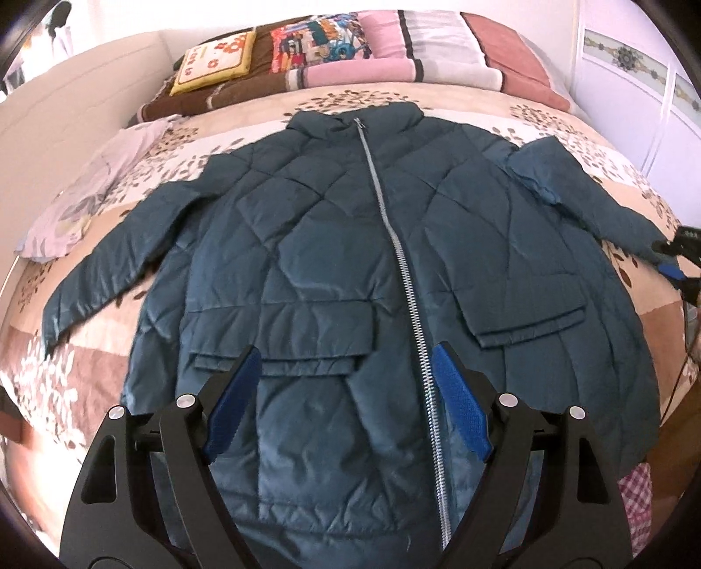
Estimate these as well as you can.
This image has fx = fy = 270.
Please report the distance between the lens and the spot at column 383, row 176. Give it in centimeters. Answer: 33.8
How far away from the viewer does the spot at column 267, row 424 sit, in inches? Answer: 6.8
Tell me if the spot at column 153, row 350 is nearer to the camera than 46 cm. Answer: Yes.
